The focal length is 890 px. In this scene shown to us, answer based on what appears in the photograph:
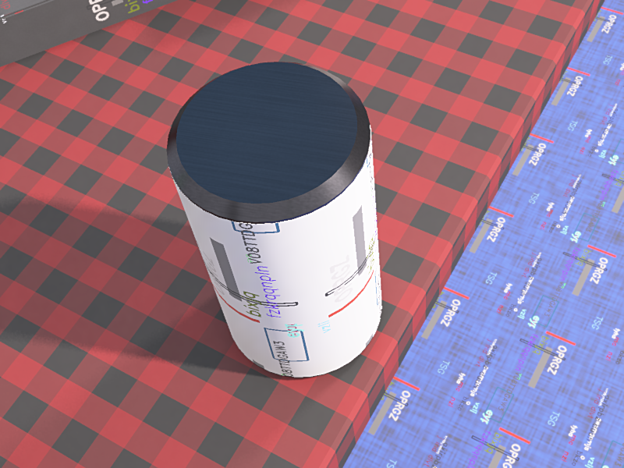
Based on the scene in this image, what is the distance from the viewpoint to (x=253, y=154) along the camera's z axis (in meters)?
0.278

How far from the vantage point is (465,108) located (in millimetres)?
438

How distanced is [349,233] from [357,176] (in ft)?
0.080

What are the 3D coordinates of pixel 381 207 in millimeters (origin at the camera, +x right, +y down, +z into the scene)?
(32, -12, 411)

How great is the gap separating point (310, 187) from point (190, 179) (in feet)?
0.123

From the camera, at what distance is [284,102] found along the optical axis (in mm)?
289

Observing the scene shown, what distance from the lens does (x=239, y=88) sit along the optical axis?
0.966ft

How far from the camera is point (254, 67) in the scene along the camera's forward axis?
0.299 metres

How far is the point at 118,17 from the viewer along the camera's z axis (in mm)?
493

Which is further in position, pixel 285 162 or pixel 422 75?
pixel 422 75

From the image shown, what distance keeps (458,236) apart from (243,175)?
0.155 m

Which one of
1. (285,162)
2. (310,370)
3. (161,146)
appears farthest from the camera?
(161,146)

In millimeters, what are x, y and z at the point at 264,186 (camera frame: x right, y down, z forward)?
(-15, -14, 271)

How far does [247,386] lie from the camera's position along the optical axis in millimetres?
369

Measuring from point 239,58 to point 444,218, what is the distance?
14.7 cm

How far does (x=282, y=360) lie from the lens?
0.352 meters

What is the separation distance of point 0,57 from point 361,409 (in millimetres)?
277

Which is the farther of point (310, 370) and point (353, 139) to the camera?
point (310, 370)

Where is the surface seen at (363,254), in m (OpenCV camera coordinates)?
(0.018, 0.007, 0.313)

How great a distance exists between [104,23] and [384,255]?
215mm

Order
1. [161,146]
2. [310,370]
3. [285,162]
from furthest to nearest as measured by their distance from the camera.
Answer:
[161,146]
[310,370]
[285,162]

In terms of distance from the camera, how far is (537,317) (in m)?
1.238

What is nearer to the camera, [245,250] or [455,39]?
[245,250]
